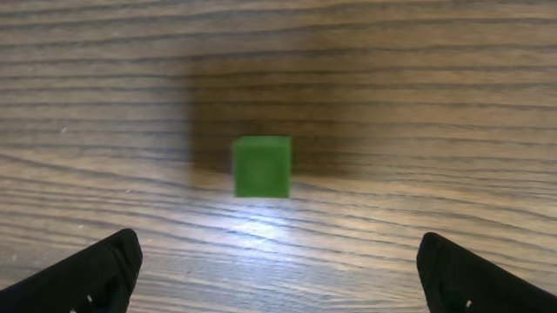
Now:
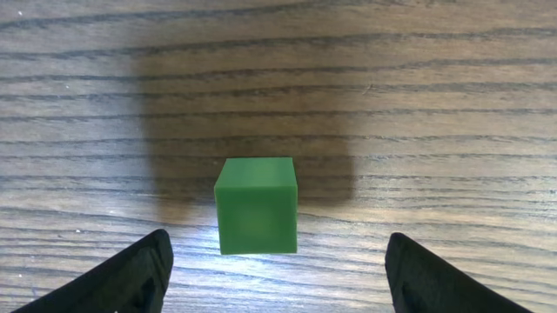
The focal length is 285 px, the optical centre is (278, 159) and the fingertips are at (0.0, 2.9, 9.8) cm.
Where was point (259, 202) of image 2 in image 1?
[263, 156]
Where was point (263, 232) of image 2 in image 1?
[264, 180]
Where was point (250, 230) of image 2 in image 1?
[255, 178]
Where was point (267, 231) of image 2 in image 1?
[267, 179]
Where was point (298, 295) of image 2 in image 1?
[294, 255]
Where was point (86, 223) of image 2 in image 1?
[135, 184]
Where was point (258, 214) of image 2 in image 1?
[262, 165]
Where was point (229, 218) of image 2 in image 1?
[243, 168]
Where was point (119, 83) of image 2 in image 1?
[170, 80]
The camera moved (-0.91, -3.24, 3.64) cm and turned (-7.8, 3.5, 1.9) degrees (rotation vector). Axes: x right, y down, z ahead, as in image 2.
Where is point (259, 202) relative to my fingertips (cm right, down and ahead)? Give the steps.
Match in image 1: (263, 156)
Lens distortion: small
Corrected for the turn = (263, 156) rotated by (7.8, -3.5, -1.9) degrees = (244, 118)
Parallax in y = 118 - 202 = -84 px
Pixels from centre = 118 - 159 = -41 px
Depth = (focal length * move down - pixels from centre * move ahead) / parallax = (285 * (-3.24) - (-41) * 3.64) / (-84) = (-923.4 - (-149.24)) / (-84) = -774.16 / (-84) = 9.2 cm
Right of the camera = (x - centre x) * depth / focal length = (259 - 278) * 9.2 / 285 = -0.6 cm
Down from the camera = (y - centre y) * depth / focal length = (202 - 159) * 9.2 / 285 = 1.4 cm
Offset = (right, down, depth) - fingertips = (-0.6, 1.4, 9.2) - (0.0, 2.9, 9.8) = (-0.6, -1.5, -0.6) cm
Between the fingers? maybe
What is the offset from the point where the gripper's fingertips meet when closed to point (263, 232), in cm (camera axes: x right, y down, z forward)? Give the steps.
Match in image 1: (264, 180)
Lens distortion: small
Corrected for the turn = (264, 180) rotated by (7.8, -3.5, -1.9) degrees = (247, 142)
Parallax in y = 142 - 232 = -90 px
Pixels from centre = 142 - 159 = -17 px
Depth = (focal length * move down - pixels from centre * move ahead) / parallax = (285 * (-3.24) - (-17) * 3.64) / (-90) = (-923.4 - (-61.88)) / (-90) = -861.52 / (-90) = 9.6 cm
Right of the camera = (x - centre x) * depth / focal length = (263 - 278) * 9.6 / 285 = -0.5 cm
Down from the camera = (y - centre y) * depth / focal length = (232 - 159) * 9.6 / 285 = 2.5 cm
Offset = (right, down, depth) - fingertips = (-0.5, 2.5, 9.6) - (0.0, 2.9, 9.8) = (-0.5, -0.4, -0.2) cm
Between the fingers? yes
